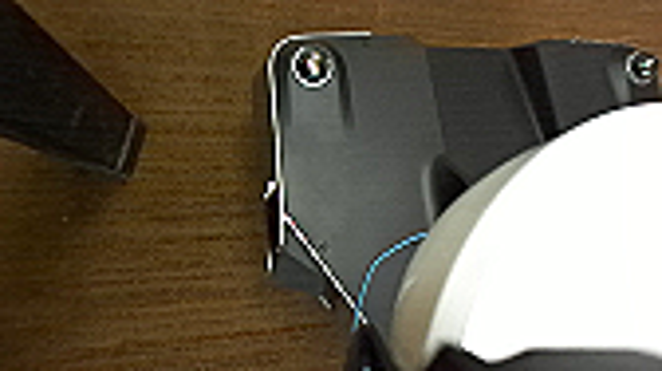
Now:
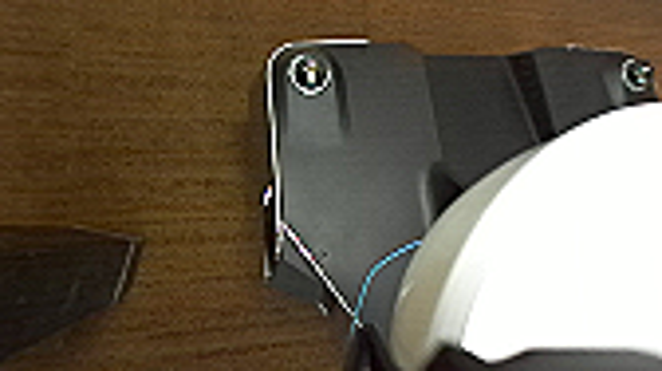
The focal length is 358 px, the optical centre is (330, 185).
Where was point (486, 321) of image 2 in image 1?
moved
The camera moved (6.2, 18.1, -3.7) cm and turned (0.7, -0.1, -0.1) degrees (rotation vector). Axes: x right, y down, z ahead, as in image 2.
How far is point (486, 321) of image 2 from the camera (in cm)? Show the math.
In image 1: it moved, so can't triangulate
Depth ≈ 13.4 cm
